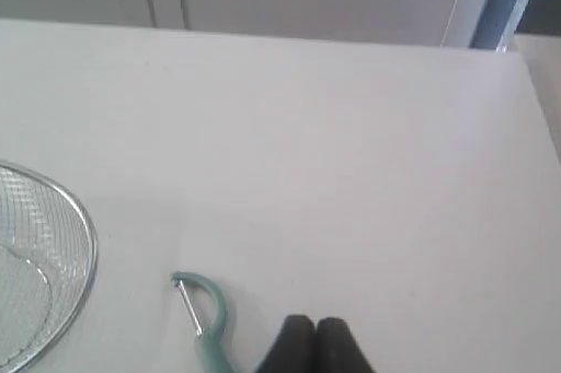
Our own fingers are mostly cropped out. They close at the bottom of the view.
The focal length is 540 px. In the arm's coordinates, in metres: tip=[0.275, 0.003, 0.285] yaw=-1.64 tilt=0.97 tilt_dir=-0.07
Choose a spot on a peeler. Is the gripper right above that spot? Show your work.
Peeler: at (206, 324)
Spot straight below the gripper: below the image
Error right in the image ≈ -0.078 m
Error up in the image ≈ 0.132 m
Image right, in the arm's axes = (cos(yaw), sin(yaw)) = (cos(-1.64), sin(-1.64)) = (-0.069, -0.998)
Image up, in the arm's axes = (-sin(yaw), cos(yaw)) = (0.998, -0.069)
Move = error right × image right + error up × image up = -0.078 × (-0.069, -0.998) + 0.132 × (0.998, -0.069) = (0.137, 0.069) m
New position = tip + move = (0.275, 0.003) + (0.137, 0.069) = (0.412, 0.072) m
Length of the move = √(0.137² + 0.069²) = 0.153 m
Lined up (within 0.02 m)? 0.153 ≥ 0.02, so no
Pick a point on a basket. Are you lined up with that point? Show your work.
Basket: at (78, 251)
Spot straight below the gripper: below the image
Error right in the image ≈ -0.174 m
Error up in the image ≈ 0.173 m
Image right, in the arm's axes = (cos(yaw), sin(yaw)) = (cos(-1.64), sin(-1.64)) = (-0.069, -0.998)
Image up, in the arm's axes = (-sin(yaw), cos(yaw)) = (0.998, -0.069)
Move = error right × image right + error up × image up = -0.174 × (-0.069, -0.998) + 0.173 × (0.998, -0.069) = (0.185, 0.162) m
New position = tip + move = (0.275, 0.003) + (0.185, 0.162) = (0.460, 0.165) m
Length of the move = √(0.185² + 0.162²) = 0.246 m
Lined up (within 0.02 m)? 0.246 ≥ 0.02, so no
